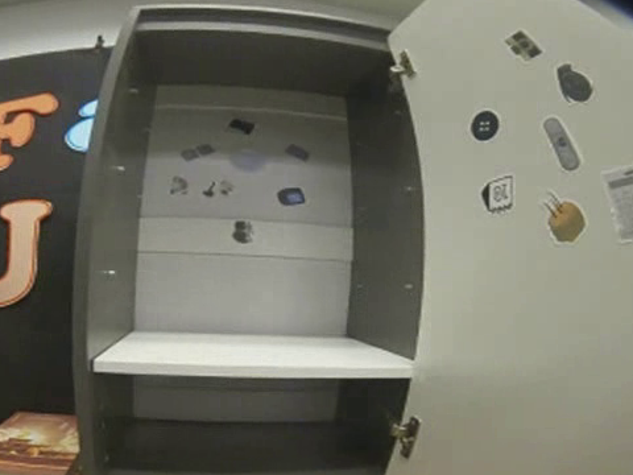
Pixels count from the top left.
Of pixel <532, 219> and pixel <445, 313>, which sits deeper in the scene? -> pixel <445, 313>
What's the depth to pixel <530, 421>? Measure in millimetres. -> 282
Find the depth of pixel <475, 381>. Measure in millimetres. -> 370
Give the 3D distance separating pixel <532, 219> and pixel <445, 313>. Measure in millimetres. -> 173
